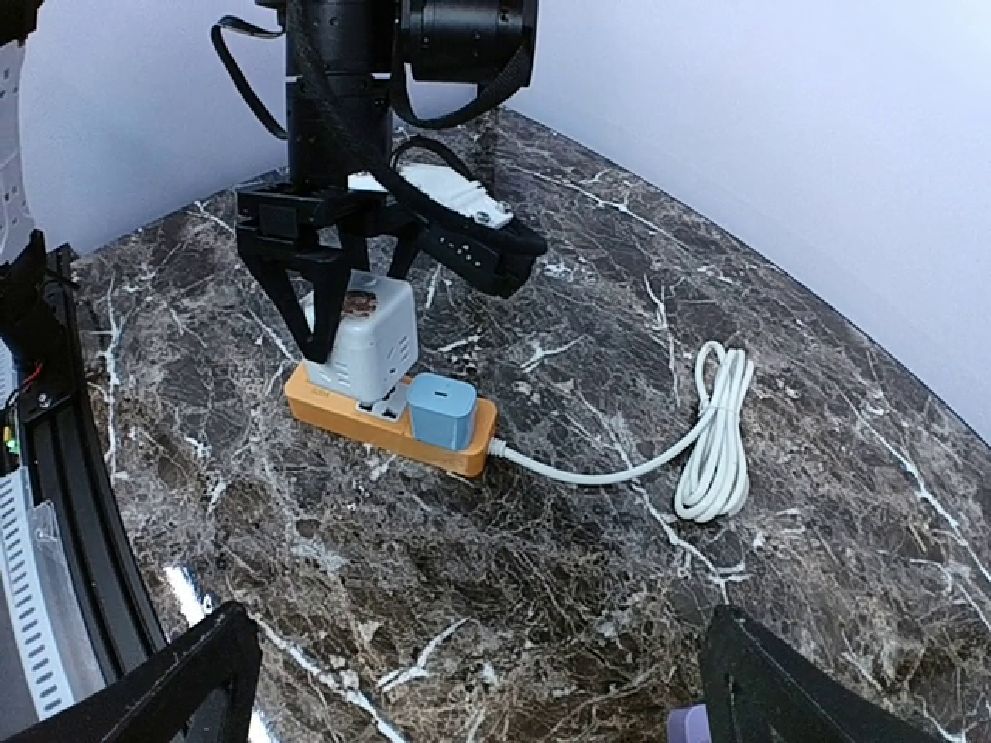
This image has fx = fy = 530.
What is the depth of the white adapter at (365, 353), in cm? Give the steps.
Physical size ≈ 7.7 cm
Edges: (344, 394), (403, 280)
Apparent size = √((403 − 344)² + (394 − 280)²) = 128 px
Distance from the camera = focal length × physical size / apparent size = 530 × 7.7 / 128 = 31.9 cm
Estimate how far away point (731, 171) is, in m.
0.59
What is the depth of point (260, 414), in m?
0.40
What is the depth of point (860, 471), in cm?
38.3
